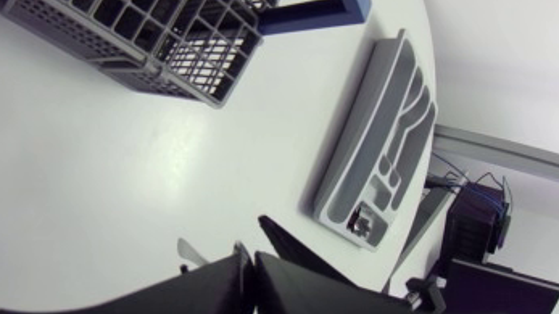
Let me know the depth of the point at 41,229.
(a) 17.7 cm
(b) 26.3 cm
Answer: b
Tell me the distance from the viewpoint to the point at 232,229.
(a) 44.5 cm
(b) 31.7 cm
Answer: a
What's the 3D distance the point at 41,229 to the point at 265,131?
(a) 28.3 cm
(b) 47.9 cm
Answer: a
